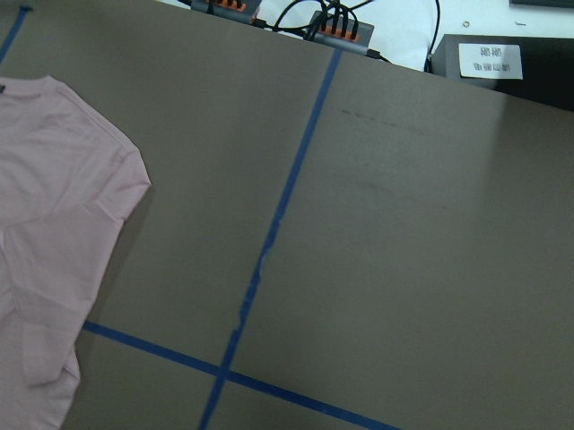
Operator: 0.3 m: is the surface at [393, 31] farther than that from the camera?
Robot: yep
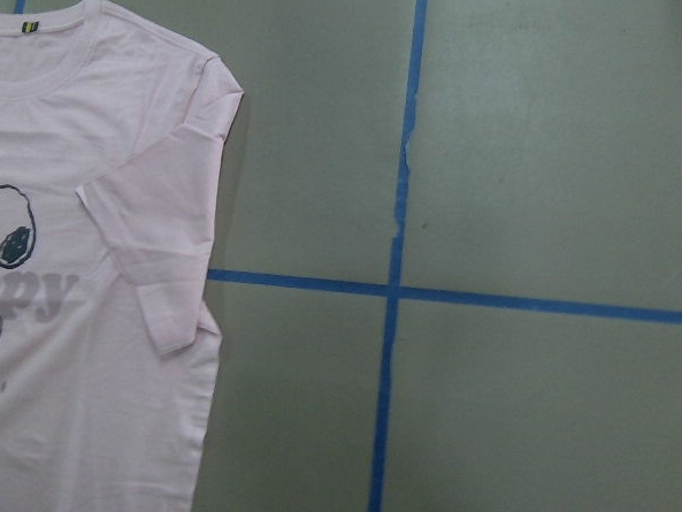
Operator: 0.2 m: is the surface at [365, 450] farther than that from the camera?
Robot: yep
